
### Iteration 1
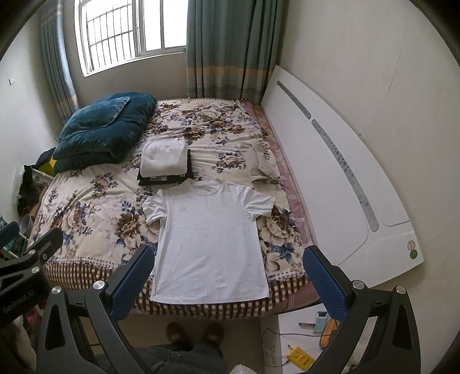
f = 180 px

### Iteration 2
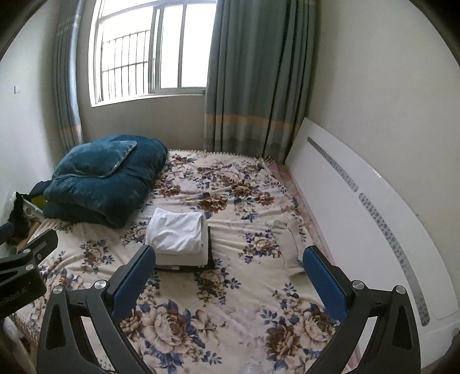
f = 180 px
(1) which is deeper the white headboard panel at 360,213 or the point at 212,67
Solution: point at 212,67
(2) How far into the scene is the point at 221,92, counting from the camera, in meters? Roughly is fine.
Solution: 1.23
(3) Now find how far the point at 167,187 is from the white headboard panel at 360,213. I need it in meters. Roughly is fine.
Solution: 1.07
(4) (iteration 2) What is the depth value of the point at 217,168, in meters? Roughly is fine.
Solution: 1.25
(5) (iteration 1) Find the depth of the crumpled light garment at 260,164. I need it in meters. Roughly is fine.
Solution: 0.95
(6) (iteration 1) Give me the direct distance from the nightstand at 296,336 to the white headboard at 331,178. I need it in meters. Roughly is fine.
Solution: 0.72
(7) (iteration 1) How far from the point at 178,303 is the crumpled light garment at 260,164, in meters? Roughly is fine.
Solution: 0.79
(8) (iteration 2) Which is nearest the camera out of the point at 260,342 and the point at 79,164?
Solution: point at 260,342
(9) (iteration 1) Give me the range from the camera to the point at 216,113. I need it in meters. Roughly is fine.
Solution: 1.33
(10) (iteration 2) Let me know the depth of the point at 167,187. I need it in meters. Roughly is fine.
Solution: 1.04
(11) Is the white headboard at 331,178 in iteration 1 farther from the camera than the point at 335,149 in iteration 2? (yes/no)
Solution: No
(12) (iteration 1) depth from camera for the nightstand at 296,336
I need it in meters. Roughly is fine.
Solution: 0.50
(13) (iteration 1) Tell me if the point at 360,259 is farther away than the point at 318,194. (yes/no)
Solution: No
